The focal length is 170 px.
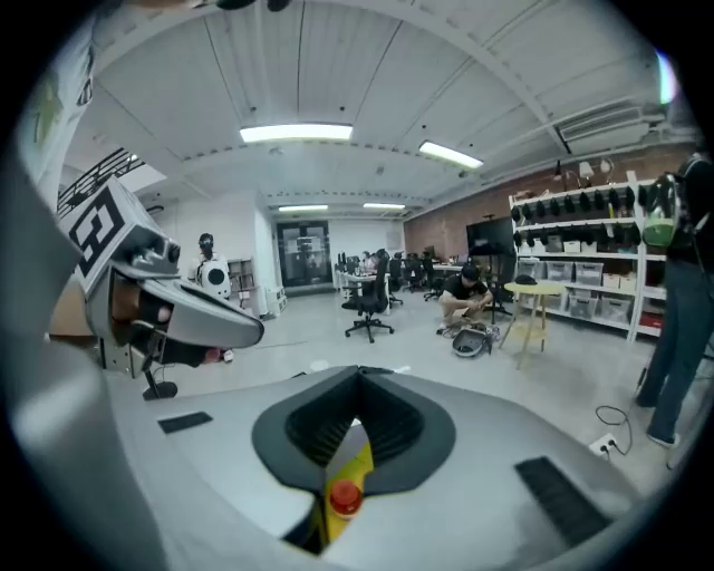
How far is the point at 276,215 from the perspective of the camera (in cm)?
452.9

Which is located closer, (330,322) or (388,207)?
(330,322)

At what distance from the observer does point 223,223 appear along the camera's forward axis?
290.5cm

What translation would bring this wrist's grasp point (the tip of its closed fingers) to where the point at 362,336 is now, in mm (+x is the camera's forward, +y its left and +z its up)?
(2203, -73, -742)

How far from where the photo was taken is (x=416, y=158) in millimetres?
2662

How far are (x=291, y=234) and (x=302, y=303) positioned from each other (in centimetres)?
206.9

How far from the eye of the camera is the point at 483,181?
295.6cm

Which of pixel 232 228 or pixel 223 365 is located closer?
pixel 223 365

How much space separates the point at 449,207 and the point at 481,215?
116.2 centimetres

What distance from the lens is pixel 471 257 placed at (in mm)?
3487

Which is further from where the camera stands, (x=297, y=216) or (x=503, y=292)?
(x=297, y=216)

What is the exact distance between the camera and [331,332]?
8.142 feet

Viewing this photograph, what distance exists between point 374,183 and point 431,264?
237.3 centimetres

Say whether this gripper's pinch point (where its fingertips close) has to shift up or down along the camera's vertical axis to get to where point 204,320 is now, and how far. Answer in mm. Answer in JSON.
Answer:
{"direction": "up", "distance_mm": 22}

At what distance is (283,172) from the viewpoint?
2773mm

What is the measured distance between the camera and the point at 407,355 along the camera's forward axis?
1.707 metres

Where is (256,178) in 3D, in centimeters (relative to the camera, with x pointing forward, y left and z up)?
(275.7, 202.8, 203.4)

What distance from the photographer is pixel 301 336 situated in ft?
7.981

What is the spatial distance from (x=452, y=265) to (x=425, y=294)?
1035mm

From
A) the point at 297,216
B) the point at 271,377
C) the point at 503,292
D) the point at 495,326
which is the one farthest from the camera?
the point at 297,216

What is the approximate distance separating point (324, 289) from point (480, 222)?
446.0 cm

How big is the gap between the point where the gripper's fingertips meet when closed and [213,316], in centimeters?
10.7

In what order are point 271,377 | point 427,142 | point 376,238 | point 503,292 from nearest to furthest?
point 271,377 → point 427,142 → point 503,292 → point 376,238

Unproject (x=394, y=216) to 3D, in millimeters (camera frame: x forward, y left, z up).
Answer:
(5165, -1197, 2057)

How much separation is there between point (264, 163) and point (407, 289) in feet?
16.434

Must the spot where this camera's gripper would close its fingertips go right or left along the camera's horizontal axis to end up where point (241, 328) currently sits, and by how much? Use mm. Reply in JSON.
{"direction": "left", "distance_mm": 94}

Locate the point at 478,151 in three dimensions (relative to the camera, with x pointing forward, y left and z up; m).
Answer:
(2.153, -2.152, 2.309)
